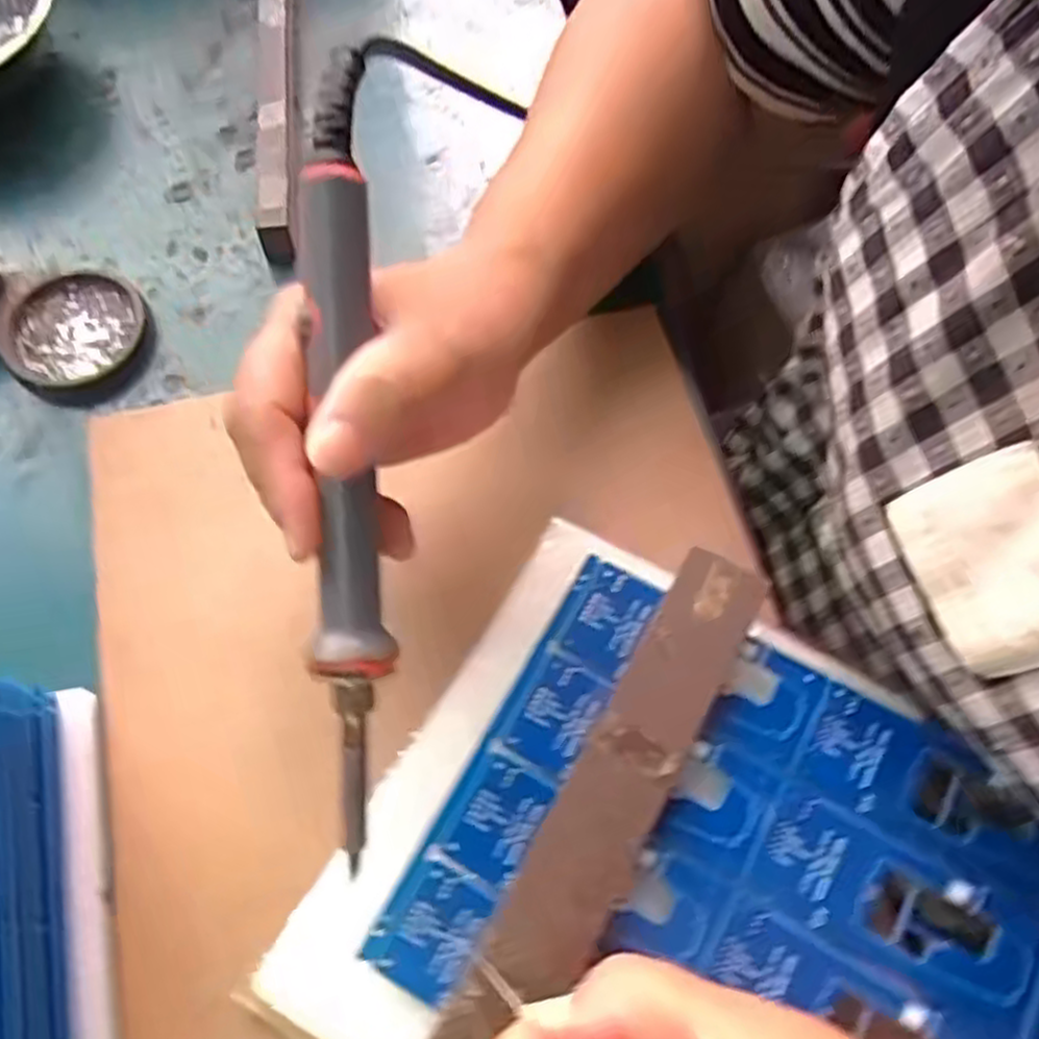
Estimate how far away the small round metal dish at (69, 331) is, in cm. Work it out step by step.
Opposite edges: (6, 329), (149, 329)
Physical size across the view ≈ 6.7 cm
Apparent size = 149 - 6 = 143 px
Focal length ≈ 780 px
Distance from the camera = focal length · physical size / apparent size = 780 · 6.7 / 143 = 36.5 cm
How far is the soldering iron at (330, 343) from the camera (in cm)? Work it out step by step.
Opposite edges: (330, 66), (362, 854)
Physical size across the view ≈ 22.2 cm
Apparent size = √((362 - 330)² + (854 - 66)²) = 789 px
Distance from the camera = focal length · physical size / apparent size = 780 · 22.2 / 789 = 21.9 cm
